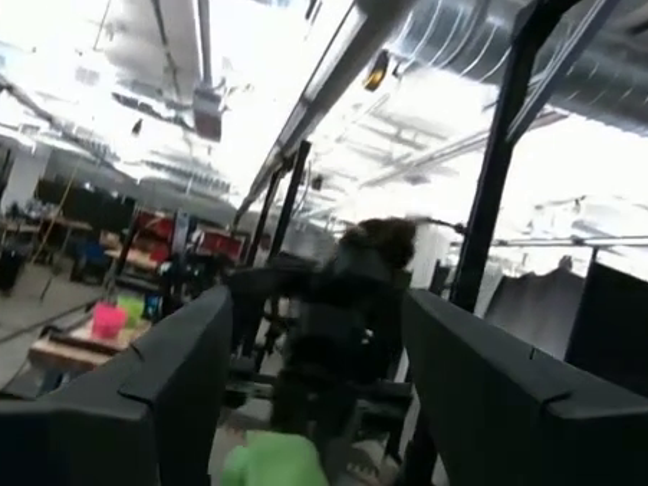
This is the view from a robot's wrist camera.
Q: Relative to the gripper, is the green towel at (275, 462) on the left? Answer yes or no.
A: Yes.
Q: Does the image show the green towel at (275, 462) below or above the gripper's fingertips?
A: Below.
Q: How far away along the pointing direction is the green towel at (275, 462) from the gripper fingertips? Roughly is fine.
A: Around 18 cm.
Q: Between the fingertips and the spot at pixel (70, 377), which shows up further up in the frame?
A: The fingertips.
